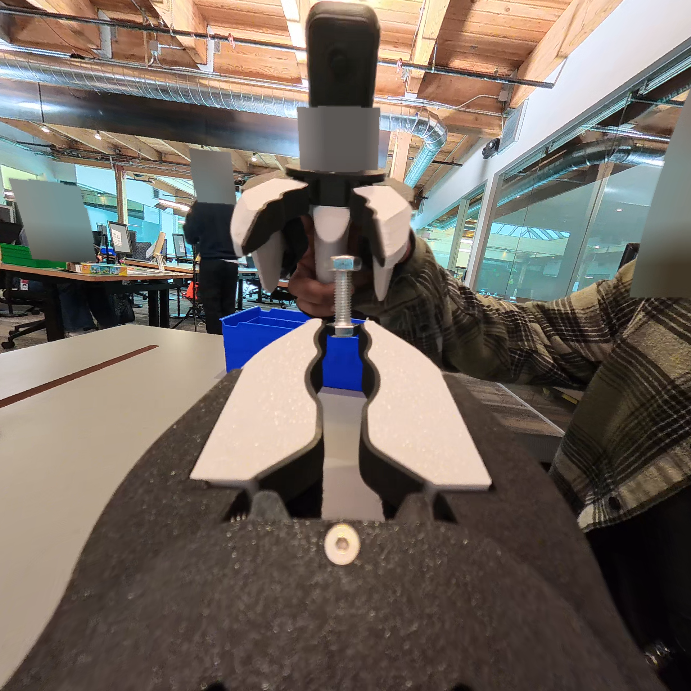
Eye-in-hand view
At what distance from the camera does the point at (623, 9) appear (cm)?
207.9 cm
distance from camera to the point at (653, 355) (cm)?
27.3 cm
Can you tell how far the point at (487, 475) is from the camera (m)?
0.065 m
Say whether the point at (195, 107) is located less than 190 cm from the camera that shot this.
nope
